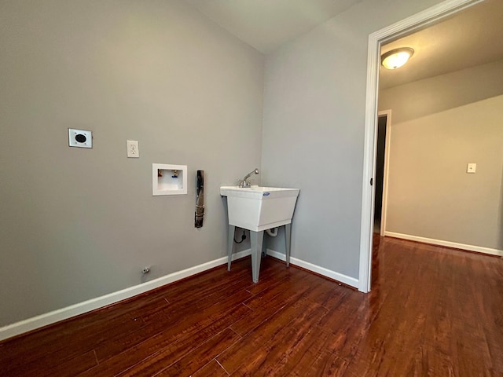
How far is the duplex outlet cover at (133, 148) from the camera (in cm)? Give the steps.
Opposite edges: (132, 140), (132, 158)
Real span: about 13.0 cm
Apparent span = 158 - 140 = 18 px
Focal length: about 200 px
Distance = focal length * real span / apparent span = 200 * 13.0 / 18 = 144.4 cm
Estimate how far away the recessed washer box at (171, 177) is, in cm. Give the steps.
Opposite edges: (152, 179), (187, 179)
Real span: about 29.2 cm
Apparent span = 187 - 152 = 35 px
Distance = focal length * real span / apparent span = 200 * 29.2 / 35 = 166.9 cm
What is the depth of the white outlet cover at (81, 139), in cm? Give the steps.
Opposite edges: (68, 138), (92, 138)
Real span: about 15.0 cm
Apparent span = 92 - 68 = 24 px
Distance = focal length * real span / apparent span = 200 * 15.0 / 24 = 125.0 cm
